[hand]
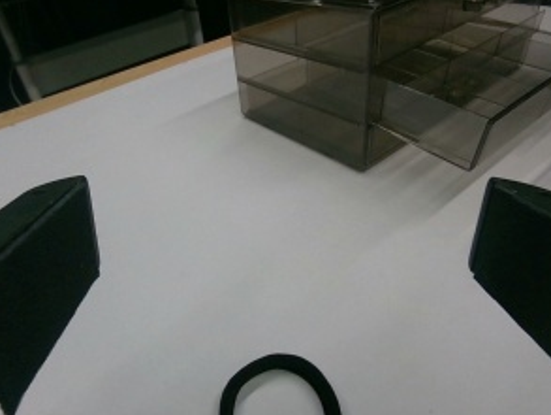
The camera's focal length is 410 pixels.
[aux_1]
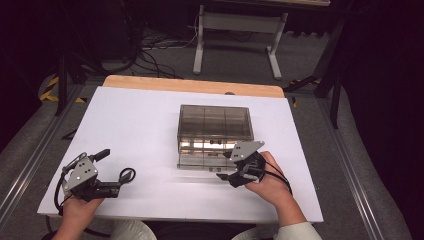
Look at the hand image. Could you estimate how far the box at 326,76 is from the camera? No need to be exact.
Roughly 27cm.
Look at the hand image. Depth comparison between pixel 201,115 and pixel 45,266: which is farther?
Pixel 201,115.
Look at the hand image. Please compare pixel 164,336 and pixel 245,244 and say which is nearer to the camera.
Pixel 164,336.
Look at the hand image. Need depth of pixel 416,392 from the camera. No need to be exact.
Roughly 16cm.
